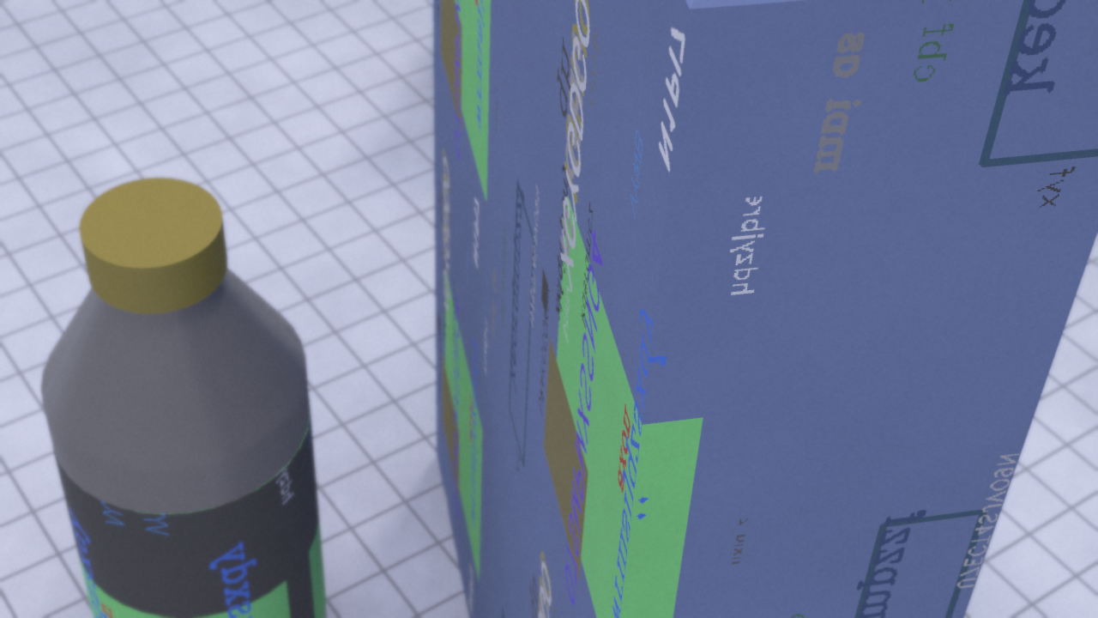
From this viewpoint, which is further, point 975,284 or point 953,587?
point 953,587

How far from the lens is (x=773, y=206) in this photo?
20.0 centimetres

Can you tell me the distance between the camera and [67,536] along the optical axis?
482mm

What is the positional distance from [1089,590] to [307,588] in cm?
22.5

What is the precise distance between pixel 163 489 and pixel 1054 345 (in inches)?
8.37

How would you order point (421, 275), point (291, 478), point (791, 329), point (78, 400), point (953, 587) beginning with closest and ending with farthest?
point (791, 329)
point (953, 587)
point (78, 400)
point (291, 478)
point (421, 275)

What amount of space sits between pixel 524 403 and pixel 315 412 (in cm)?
21.1

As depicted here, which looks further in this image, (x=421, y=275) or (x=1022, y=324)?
(x=421, y=275)

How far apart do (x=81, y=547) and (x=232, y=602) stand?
0.126 ft

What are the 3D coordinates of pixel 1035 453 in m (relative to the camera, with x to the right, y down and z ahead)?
(0.152, 0.045, 0.521)

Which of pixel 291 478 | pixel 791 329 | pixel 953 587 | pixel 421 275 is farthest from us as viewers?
pixel 421 275

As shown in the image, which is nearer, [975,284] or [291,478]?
[975,284]

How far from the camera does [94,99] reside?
2.083 feet

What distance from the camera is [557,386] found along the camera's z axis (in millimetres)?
284

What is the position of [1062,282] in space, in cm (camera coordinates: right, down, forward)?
(6.7, -0.3, 21.9)

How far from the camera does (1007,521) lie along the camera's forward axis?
50.0 centimetres

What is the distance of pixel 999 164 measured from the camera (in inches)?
7.97

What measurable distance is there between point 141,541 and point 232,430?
3.8 cm

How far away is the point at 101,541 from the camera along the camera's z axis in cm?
38.9

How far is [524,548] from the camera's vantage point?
0.343 m

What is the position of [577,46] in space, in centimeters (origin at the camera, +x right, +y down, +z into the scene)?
(0.4, -3.7, 23.8)

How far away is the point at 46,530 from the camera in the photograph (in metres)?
0.483

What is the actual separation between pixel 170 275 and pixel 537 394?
0.091 m
